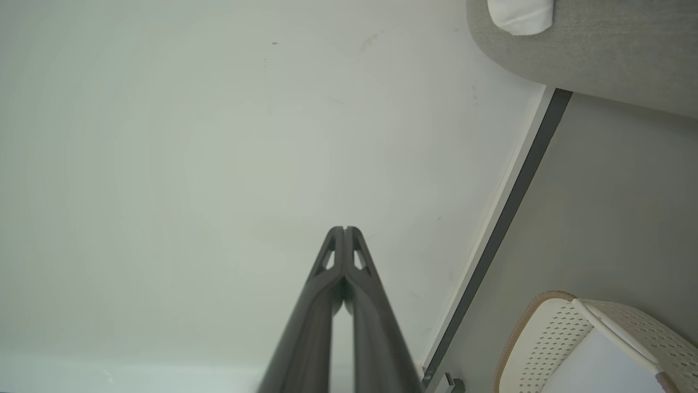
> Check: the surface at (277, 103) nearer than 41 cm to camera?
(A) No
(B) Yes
A
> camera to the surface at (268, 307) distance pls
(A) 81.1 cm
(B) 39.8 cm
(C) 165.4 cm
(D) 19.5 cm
A
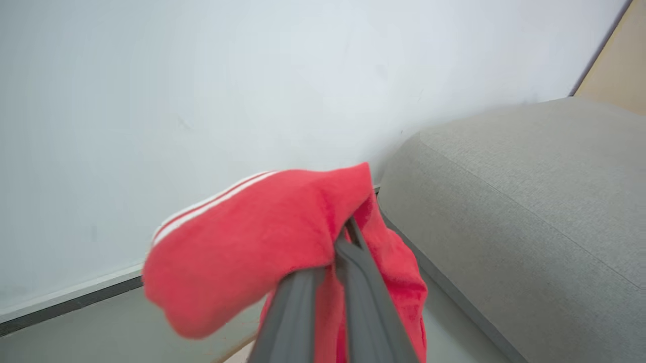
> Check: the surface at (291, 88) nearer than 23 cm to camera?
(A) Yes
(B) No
B
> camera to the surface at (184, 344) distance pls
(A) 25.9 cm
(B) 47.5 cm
B
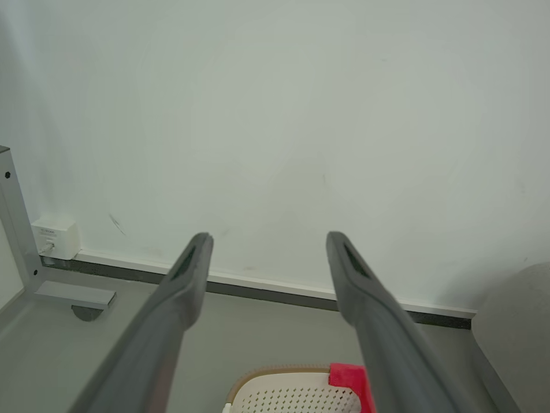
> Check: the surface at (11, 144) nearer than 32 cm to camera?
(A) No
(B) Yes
A
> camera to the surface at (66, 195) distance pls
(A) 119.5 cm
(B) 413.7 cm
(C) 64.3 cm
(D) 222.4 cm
C
